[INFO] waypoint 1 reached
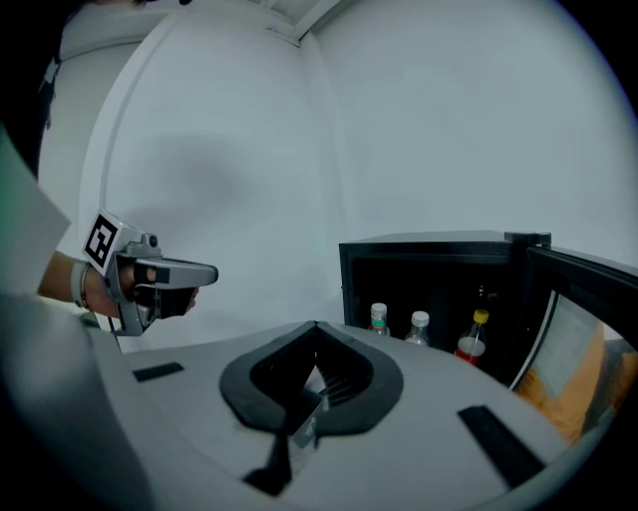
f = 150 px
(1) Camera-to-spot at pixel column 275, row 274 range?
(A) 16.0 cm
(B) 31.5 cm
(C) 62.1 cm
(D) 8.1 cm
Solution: C
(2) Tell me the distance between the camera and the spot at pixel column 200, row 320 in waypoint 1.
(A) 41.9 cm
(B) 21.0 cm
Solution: A
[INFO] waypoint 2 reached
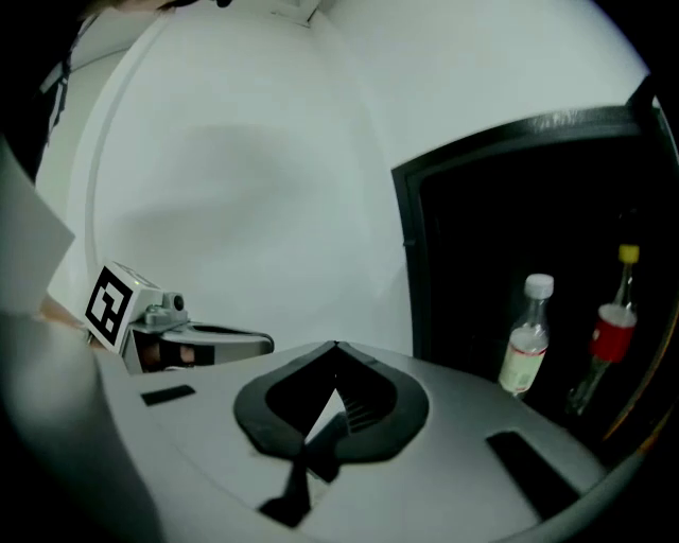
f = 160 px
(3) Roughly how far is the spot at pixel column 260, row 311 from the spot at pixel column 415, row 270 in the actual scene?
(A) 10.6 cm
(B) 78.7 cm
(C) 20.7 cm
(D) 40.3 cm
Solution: D
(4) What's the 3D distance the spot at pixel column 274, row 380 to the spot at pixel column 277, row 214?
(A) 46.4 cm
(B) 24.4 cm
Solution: A
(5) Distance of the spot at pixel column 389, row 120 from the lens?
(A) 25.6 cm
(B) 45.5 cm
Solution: B
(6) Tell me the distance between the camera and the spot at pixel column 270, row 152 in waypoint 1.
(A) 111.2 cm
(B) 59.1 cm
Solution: B
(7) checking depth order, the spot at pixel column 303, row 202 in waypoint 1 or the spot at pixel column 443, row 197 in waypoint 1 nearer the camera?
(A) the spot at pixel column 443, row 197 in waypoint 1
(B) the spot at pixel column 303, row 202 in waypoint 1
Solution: A
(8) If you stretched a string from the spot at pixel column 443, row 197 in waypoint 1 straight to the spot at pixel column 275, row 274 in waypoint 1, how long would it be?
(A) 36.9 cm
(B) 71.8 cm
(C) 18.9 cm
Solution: B
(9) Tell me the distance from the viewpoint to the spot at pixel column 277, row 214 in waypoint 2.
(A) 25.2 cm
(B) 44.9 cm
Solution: B
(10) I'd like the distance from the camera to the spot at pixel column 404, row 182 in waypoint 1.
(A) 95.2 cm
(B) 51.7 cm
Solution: B
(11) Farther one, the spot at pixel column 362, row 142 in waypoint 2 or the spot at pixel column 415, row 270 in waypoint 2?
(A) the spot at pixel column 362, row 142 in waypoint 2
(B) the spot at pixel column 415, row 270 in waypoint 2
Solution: A
